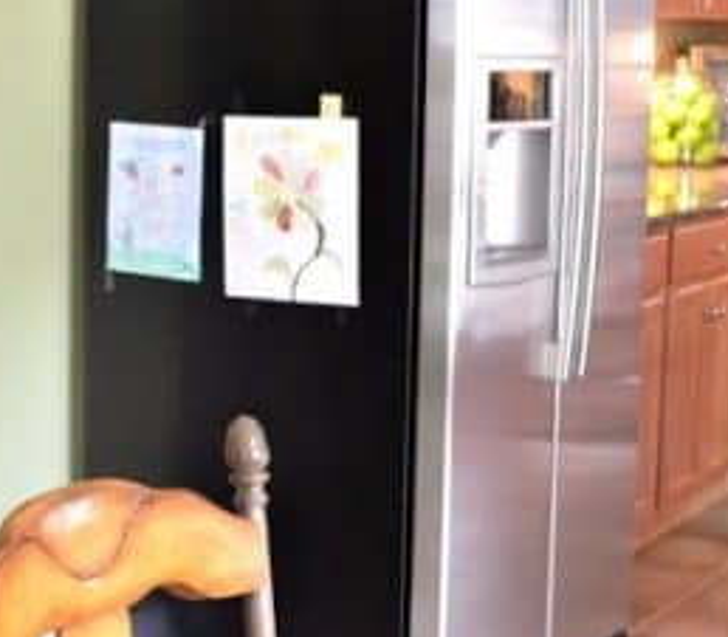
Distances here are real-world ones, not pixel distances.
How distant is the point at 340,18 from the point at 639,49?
2.73 ft

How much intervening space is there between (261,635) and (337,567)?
172 cm

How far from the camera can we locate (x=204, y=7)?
3587 mm

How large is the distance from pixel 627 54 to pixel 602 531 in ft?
3.37

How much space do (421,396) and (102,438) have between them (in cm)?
76

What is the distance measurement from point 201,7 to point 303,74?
10.8 inches

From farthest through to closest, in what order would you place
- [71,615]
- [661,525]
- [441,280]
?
[661,525] → [441,280] → [71,615]

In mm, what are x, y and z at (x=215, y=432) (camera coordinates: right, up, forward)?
(-286, -222, 3683)

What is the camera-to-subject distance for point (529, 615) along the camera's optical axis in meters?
3.74

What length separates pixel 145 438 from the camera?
3.77m

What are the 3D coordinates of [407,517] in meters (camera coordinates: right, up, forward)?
(0.08, -0.37, 3.45)

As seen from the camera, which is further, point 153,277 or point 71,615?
point 153,277

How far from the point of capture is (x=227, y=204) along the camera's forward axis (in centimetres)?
358

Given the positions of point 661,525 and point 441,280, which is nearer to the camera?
point 441,280

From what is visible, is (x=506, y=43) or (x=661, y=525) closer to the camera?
(x=506, y=43)

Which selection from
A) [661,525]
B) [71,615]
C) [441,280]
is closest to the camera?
[71,615]

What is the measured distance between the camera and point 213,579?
176cm

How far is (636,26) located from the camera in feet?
12.9

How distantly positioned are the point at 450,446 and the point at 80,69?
3.55 feet

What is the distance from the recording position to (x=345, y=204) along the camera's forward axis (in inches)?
135

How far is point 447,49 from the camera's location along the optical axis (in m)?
3.30

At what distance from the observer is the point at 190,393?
3703 mm

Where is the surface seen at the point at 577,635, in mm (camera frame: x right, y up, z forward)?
(452, -675, 3937)
